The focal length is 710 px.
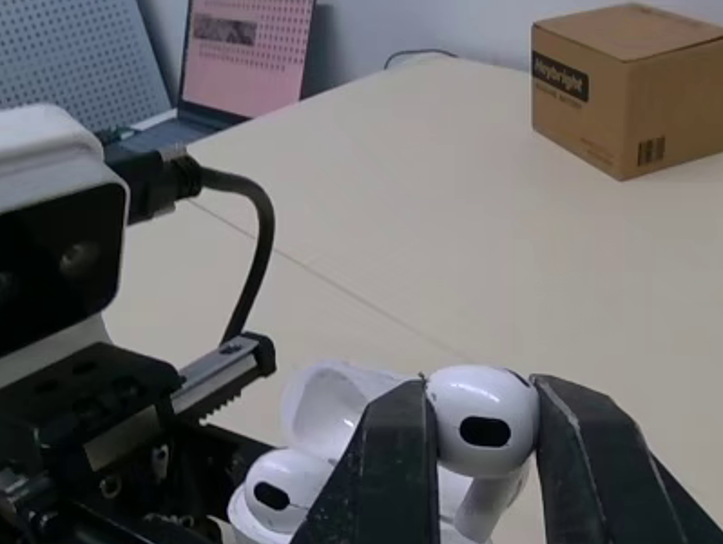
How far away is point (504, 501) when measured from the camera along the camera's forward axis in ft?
0.333

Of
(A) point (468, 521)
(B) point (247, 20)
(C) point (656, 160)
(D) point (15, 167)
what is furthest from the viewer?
(B) point (247, 20)

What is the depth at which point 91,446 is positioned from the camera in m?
0.156

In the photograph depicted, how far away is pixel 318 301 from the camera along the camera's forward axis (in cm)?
46.3

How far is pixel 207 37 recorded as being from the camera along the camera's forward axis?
48.34 inches

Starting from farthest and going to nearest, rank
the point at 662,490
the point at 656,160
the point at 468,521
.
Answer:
the point at 656,160 → the point at 468,521 → the point at 662,490

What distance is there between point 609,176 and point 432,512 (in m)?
0.533

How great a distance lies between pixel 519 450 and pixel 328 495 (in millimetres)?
31

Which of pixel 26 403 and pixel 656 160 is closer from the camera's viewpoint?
pixel 26 403

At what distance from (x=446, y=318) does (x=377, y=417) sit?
347 millimetres

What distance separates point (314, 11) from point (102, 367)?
96.0cm

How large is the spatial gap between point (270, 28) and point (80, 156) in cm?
101.2

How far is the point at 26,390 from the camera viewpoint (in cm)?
16.2

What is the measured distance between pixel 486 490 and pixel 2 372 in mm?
117

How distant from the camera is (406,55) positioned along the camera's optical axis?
964 mm

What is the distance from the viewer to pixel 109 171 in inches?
6.13

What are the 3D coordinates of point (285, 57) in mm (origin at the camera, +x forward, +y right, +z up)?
(1090, -110, 316)

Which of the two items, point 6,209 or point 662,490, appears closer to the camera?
point 662,490

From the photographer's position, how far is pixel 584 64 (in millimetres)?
537

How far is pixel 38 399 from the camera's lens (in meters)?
0.159

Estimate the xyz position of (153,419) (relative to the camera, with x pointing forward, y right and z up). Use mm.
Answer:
(171, -49, -35)

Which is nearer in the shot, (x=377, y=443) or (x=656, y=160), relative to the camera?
(x=377, y=443)

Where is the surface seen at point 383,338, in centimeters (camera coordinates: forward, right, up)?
(41.8, 1.3, -4.0)
